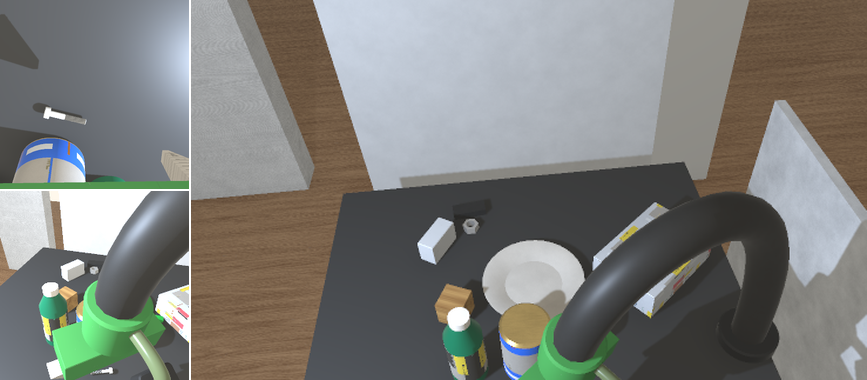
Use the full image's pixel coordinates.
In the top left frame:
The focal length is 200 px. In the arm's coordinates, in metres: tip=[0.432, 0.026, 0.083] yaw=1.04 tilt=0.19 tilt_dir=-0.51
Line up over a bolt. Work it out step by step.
Bolt: at (62, 116)
Going straight down, the gripper lands at: (76, 94)
Gap right in the picture ≈ -0.014 m
Gap up in the picture ≈ -0.021 m
Picture right, in the arm's axes = (cos(yaw), sin(yaw)) = (cos(1.04), sin(1.04)) = (0.506, 0.862)
Picture up, in the arm's axes = (-sin(yaw), cos(yaw)) = (-0.862, 0.506)
Move = gap right × picture right + gap up × picture up = -0.014 × (0.506, 0.862) + (-0.021) × (-0.862, 0.506) = (0.011, -0.023) m
Target = tip + move = (0.432, 0.026) + (0.011, -0.023) = (0.443, 0.003) m
Length of the move = √(0.011² + (-0.023)²) = 0.025 m
Lined up to begin with (within 0.02 m)? 0.025 ≥ 0.02, so no
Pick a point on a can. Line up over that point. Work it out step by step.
Can: at (50, 162)
Going straight down, the gripper lands at: (76, 94)
Gap right in the picture ≈ -0.024 m
Gap up in the picture ≈ -0.051 m
Picture right, in the arm's axes = (cos(yaw), sin(yaw)) = (cos(1.04), sin(1.04)) = (0.506, 0.862)
Picture up, in the arm's axes = (-sin(yaw), cos(yaw)) = (-0.862, 0.506)
Move = gap right × picture right + gap up × picture up = -0.024 × (0.506, 0.862) + (-0.051) × (-0.862, 0.506) = (0.032, -0.046) m
Target = tip + move = (0.432, 0.026) + (0.032, -0.046) = (0.464, -0.020) m
Length of the move = √(0.032² + (-0.046)²) = 0.056 m
Lined up to begin with (within 0.02 m)? 0.056 ≥ 0.02, so no
